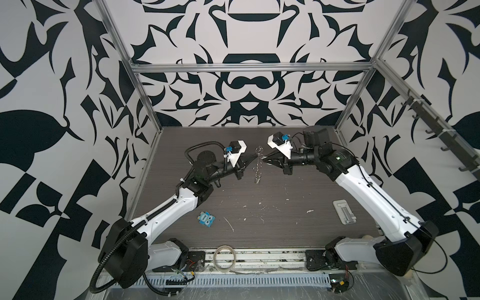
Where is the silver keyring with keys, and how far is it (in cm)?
(268, 184), 97.3 cm
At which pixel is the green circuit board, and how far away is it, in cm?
(339, 283), 71.7 cm
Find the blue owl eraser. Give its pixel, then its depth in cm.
(205, 218), 85.0 cm
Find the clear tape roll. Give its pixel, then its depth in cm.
(217, 267), 73.2 cm
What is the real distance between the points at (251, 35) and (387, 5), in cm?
55.4
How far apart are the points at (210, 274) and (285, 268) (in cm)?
29.1
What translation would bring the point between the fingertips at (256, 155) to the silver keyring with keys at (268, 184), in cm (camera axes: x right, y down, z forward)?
8.1, 16.3, 27.6
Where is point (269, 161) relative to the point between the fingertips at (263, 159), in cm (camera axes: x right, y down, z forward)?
2.3, 0.6, -0.9
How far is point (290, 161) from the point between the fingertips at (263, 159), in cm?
10.7
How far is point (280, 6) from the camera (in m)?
0.76
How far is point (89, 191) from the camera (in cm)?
75.5
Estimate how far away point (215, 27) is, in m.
0.82
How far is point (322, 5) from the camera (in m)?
0.76
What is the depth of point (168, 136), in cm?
123.3
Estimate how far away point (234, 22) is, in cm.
79.7
